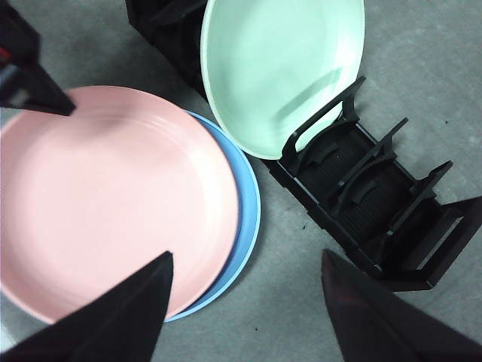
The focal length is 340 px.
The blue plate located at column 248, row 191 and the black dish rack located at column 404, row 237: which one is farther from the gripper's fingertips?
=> black dish rack
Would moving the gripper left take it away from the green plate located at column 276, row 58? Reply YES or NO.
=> YES
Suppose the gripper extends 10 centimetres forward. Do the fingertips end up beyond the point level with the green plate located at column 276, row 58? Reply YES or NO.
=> NO
